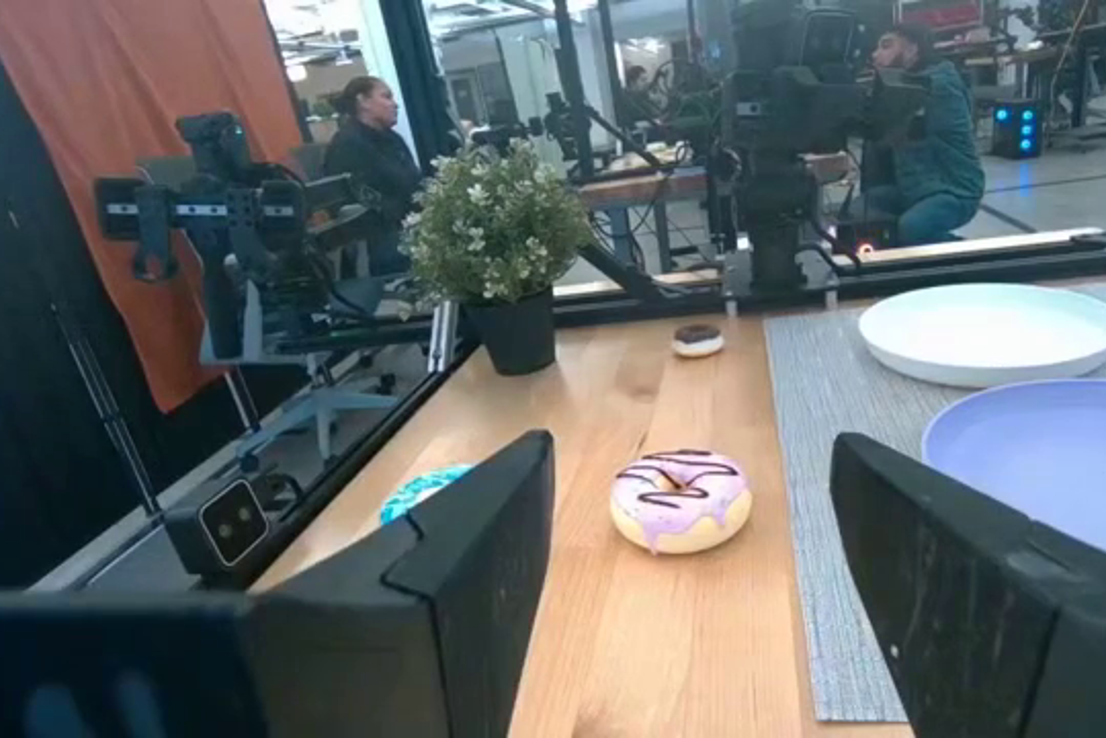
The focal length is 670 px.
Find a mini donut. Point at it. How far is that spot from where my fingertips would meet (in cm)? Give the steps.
Where the fingertips would meet: pixel (689, 483), depth ≈ 10.9 cm
Mini donut: pixel (678, 499), depth ≈ 37.3 cm
Ahead = object depth - fingertip depth = 37.3 - 10.9 = 26.4 cm
Right of the fingertips ≈ 2.0 cm
Down from the fingertips ≈ 5.4 cm
Total distance = √(ahead² + right² + down²) = √(26.4² + 2.0² + 5.4²) = 27.0 cm
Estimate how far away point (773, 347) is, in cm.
63.7
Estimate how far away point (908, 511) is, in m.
0.083
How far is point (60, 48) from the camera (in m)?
2.110
